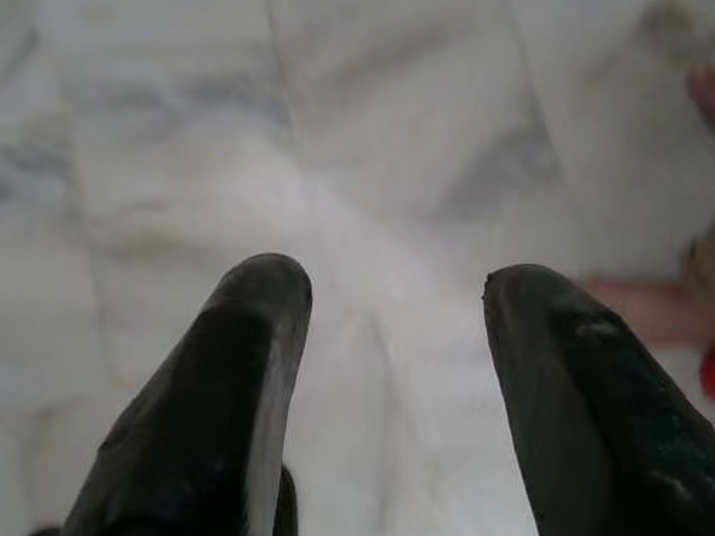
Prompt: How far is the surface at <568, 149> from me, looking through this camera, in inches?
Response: 30.5 in from the camera.

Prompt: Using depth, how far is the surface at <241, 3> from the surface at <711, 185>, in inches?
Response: My estimate is 28.1 in.

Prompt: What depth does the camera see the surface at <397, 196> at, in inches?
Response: It's about 28.3 in away.

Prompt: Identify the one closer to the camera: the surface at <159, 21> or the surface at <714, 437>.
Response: Going with the surface at <714, 437>.

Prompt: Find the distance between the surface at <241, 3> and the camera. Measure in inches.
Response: About 31.4 in from the camera.

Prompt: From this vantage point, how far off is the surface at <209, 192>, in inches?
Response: The camera is 28.4 in from the surface at <209, 192>.

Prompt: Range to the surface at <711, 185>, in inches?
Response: Roughly 31.2 in.

